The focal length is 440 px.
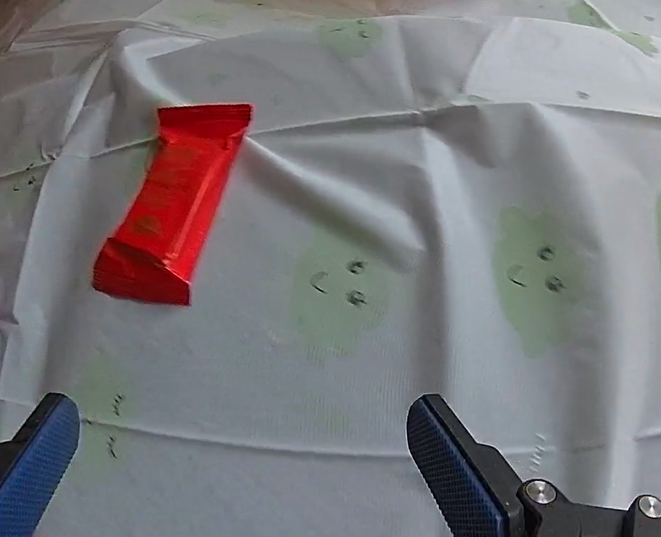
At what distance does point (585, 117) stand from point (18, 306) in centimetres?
35.0

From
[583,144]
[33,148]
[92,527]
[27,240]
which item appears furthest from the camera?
[33,148]

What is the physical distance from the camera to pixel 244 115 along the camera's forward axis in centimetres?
22.8

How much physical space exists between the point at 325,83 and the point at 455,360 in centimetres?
16.9

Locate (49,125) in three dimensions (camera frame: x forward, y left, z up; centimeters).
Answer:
(28.2, 21.4, 11.5)

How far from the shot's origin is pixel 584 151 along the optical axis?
0.658ft

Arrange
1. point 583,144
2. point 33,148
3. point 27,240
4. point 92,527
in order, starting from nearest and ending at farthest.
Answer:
point 92,527 < point 583,144 < point 27,240 < point 33,148

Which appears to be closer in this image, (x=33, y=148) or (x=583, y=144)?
(x=583, y=144)

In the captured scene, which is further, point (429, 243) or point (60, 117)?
point (60, 117)

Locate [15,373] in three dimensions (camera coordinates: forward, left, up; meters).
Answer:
(0.205, 0.181, -0.063)

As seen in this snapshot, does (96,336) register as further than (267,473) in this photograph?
Yes

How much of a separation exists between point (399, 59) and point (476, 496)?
23.7 cm

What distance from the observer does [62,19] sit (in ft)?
1.150

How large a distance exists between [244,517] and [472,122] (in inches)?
8.53

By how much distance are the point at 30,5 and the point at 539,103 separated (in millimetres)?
634

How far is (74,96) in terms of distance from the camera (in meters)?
0.289

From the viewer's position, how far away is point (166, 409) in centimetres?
18.6

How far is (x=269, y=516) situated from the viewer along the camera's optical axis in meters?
0.163

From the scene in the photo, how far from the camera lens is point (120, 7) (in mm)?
367

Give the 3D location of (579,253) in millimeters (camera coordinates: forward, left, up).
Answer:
(184, -118, 7)

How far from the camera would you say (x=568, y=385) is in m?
0.166

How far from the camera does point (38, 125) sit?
0.287 meters

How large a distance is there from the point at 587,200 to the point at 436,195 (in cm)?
8.0
